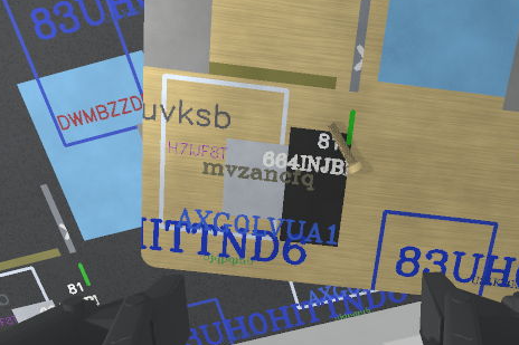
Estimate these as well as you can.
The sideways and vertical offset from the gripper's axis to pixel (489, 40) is 0.13 meters to the right and 0.07 meters up.
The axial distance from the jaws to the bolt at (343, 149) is 0.28 meters.
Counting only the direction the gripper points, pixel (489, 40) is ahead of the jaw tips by 0.29 meters.
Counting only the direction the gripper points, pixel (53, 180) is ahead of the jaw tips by 0.28 meters.
